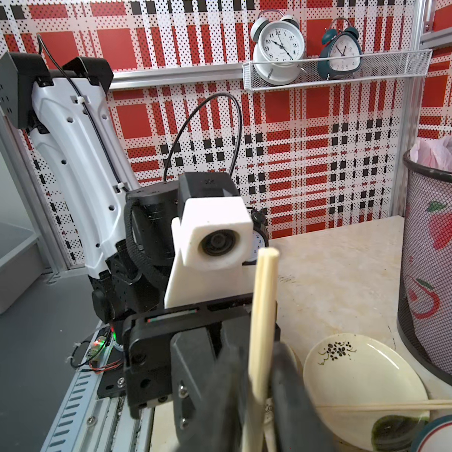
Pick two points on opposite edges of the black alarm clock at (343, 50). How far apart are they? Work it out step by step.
Actual size ≈ 9.2 cm
Opposite edges: (324, 47), (362, 53)
Size in the image = √((362 − 324)² + (53 − 47)²) = 38 px
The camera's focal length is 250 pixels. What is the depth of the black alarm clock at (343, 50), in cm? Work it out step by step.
Distance = focal length × actual size / size in the image = 250 × 9.2 / 38 = 60.5 cm
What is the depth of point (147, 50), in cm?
57.7
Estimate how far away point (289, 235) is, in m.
0.822
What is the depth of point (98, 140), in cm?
27.7
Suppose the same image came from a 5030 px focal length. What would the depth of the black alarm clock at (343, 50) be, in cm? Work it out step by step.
Distance = focal length × actual size / size in the image = 5030 × 9.2 / 38 = 1217.8 cm
